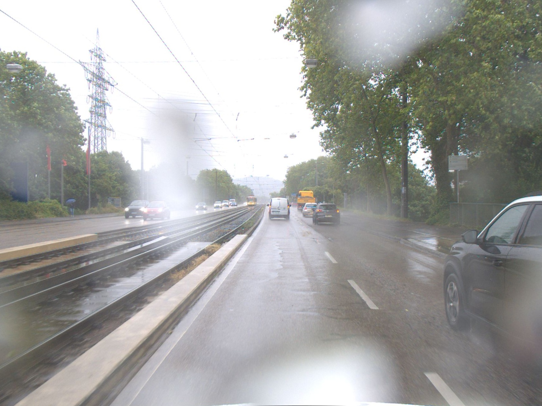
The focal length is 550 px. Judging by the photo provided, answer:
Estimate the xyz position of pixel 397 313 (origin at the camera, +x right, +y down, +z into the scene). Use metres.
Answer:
(1.76, 1.46, 7.54)

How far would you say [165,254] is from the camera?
17.7m

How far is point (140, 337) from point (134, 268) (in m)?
8.83

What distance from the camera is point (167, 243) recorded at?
72.6 ft

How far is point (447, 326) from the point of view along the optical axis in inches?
267

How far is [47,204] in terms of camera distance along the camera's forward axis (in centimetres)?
5613

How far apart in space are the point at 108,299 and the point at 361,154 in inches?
1748

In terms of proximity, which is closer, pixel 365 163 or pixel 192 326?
pixel 192 326

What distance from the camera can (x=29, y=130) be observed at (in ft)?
142

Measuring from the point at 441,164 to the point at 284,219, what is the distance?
52.8 ft

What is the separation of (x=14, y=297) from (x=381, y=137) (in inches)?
1440

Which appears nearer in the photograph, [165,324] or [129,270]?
[165,324]

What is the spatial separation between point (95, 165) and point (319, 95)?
187ft

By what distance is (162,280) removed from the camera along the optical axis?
1154 centimetres

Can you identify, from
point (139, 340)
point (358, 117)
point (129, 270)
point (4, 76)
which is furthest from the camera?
point (4, 76)

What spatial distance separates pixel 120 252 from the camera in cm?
1849

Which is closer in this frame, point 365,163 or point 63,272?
point 63,272

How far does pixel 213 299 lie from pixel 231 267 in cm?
397

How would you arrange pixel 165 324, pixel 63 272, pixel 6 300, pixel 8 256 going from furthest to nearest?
pixel 8 256, pixel 63 272, pixel 6 300, pixel 165 324

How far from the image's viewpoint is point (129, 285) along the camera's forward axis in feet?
37.6

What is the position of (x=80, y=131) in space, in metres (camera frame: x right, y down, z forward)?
(-16.07, -5.79, 46.95)

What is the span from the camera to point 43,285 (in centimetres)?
1082

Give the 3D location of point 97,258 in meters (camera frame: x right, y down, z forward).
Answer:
(-5.07, 1.56, 16.32)
